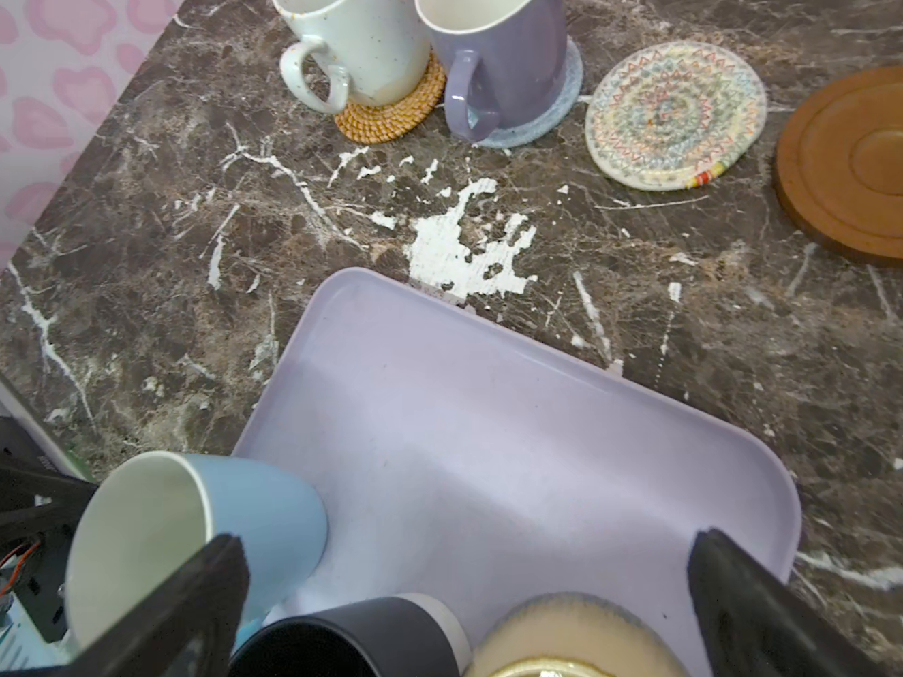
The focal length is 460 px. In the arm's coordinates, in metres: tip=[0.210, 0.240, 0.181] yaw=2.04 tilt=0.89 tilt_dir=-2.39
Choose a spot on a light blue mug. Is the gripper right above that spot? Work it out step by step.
Light blue mug: pixel (170, 498)
Where the gripper would land: (565, 514)
Gap right in the image ~ -0.196 m
Gap up in the image ~ 0.009 m
Image right, in the arm's axes = (cos(yaw), sin(yaw)) = (cos(2.04), sin(2.04)) = (-0.452, 0.892)
Image up, in the arm's axes = (-sin(yaw), cos(yaw)) = (-0.892, -0.452)
Move = gap right * image right + gap up * image up = -0.196 * (-0.452, 0.892) + 0.009 * (-0.892, -0.452) = (0.081, -0.179) m
Goal = tip + move = (0.210, 0.240) + (0.081, -0.179) = (0.291, 0.061) m
Distance to move = sqrt(0.081**2 + (-0.179)**2) = 0.196 m
Lined up (within 0.02 m)? 0.196 >= 0.02, so no
